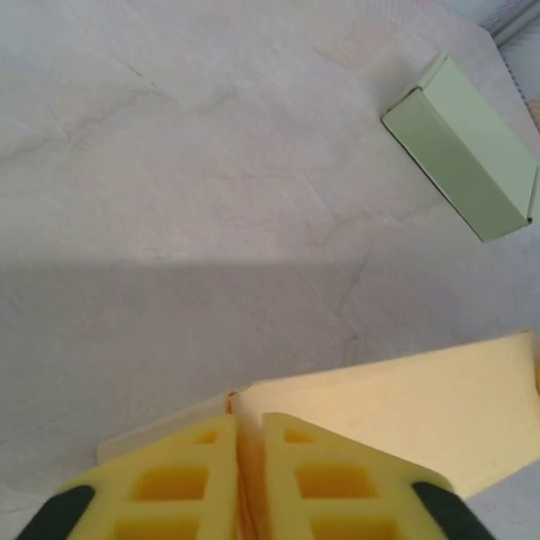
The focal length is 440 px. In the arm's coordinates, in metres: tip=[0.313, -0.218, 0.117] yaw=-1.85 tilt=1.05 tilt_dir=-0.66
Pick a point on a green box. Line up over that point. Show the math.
Green box: pixel (464, 146)
Where the gripper would land: (105, 468)
Error right in the image ≈ 0.243 m
Error up in the image ≈ 0.243 m
Image right, in the arm's axes = (cos(yaw), sin(yaw)) = (cos(-1.85), sin(-1.85)) = (-0.276, -0.961)
Image up, in the arm's axes = (-sin(yaw), cos(yaw)) = (0.961, -0.276)
Move = error right × image right + error up × image up = 0.243 × (-0.276, -0.961) + 0.243 × (0.961, -0.276) = (0.166, -0.301) m
Goal = tip + move = (0.313, -0.218) + (0.166, -0.301) = (0.479, -0.519) m
Distance to move = √(0.166² + (-0.301)²) = 0.344 m
Lined up to begin with (within 0.02 m)? 0.344 ≥ 0.02, so no
